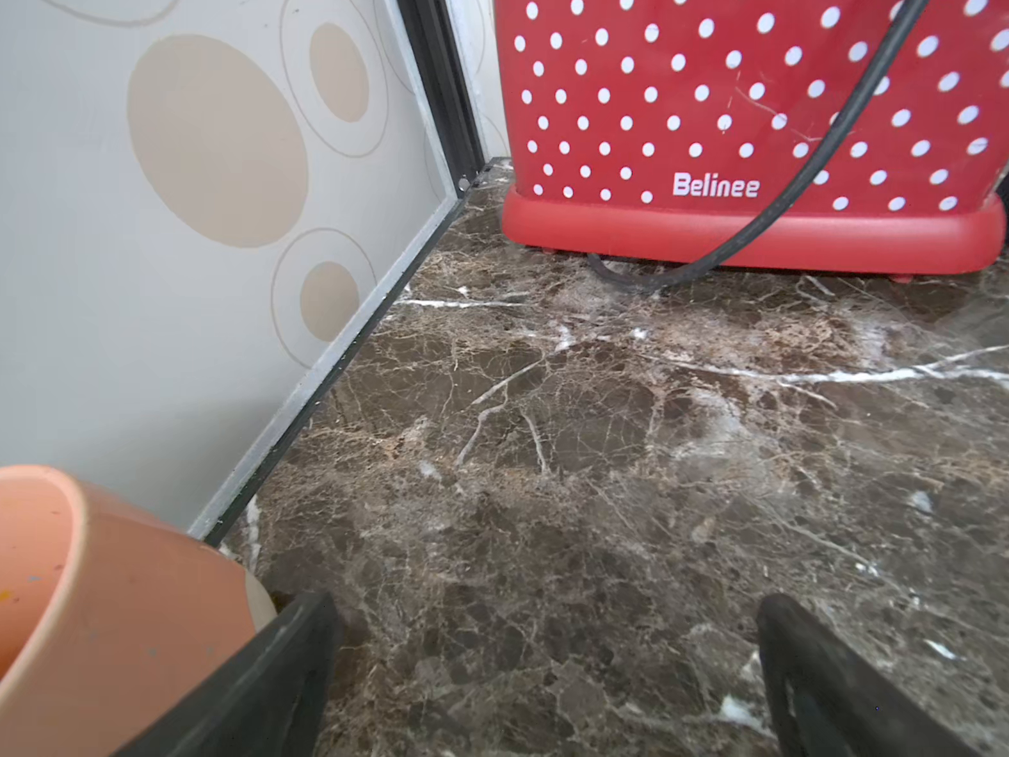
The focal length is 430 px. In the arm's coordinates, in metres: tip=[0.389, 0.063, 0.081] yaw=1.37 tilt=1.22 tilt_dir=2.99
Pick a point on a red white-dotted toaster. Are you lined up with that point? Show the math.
Red white-dotted toaster: at (732, 122)
Going straight down, the gripper lands at: (576, 680)
Error right in the picture ≈ 0.095 m
Error up in the picture ≈ 0.195 m
Picture right, in the arm's axes = (cos(yaw), sin(yaw)) = (cos(1.37), sin(1.37)) = (0.199, 0.980)
Picture up, in the arm's axes = (-sin(yaw), cos(yaw)) = (-0.980, 0.199)
Move = error right × picture right + error up × picture up = 0.095 × (0.199, 0.980) + 0.195 × (-0.980, 0.199) = (-0.172, 0.132) m
Target = tip + move = (0.389, 0.063) + (-0.172, 0.132) = (0.217, 0.195) m
Length of the move = √((-0.172)² + 0.132²) = 0.217 m
Lined up (within 0.02 m)? 0.217 ≥ 0.02, so no
